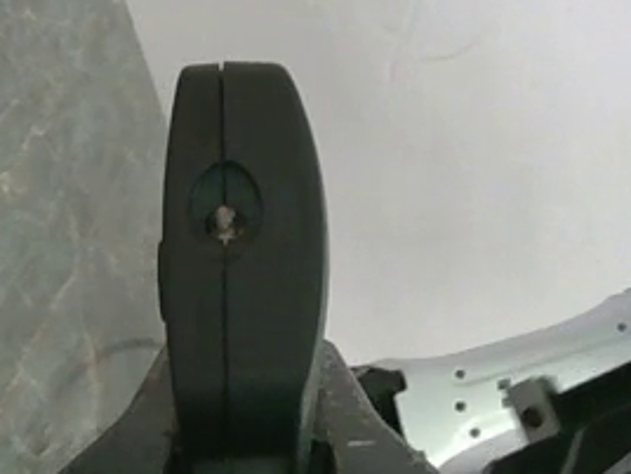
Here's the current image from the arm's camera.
Can you see whether point (118, 173) or point (359, 189) is farther from the camera?
point (359, 189)

Can you see whether point (140, 229) or point (580, 109) is farther from the camera?
point (580, 109)

Can you see whether point (297, 463) or point (375, 161) is farther from the camera?
point (375, 161)

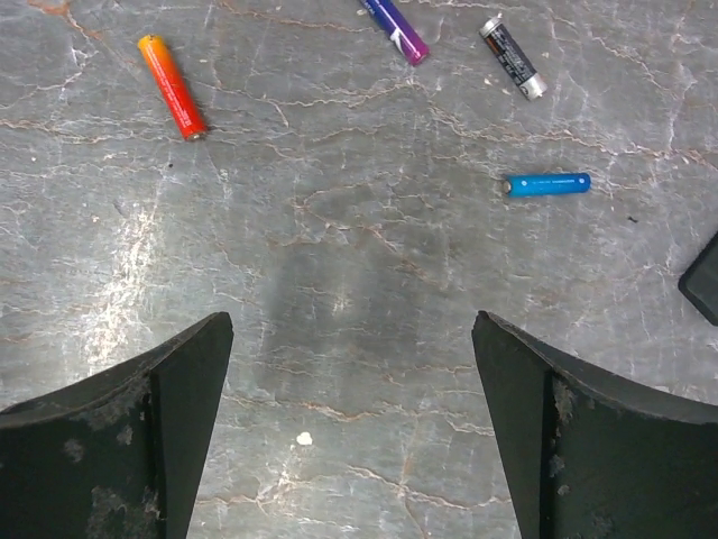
Can you see whether point (670, 326) or point (548, 469) is farther from the camera?
point (670, 326)

